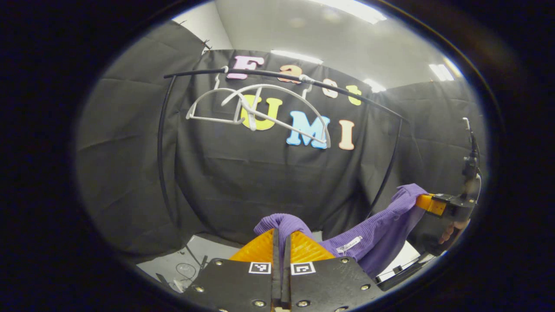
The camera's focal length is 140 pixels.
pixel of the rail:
x=277, y=76
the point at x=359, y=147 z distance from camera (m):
1.059
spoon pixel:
Spoon not visible.
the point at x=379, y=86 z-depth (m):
0.944
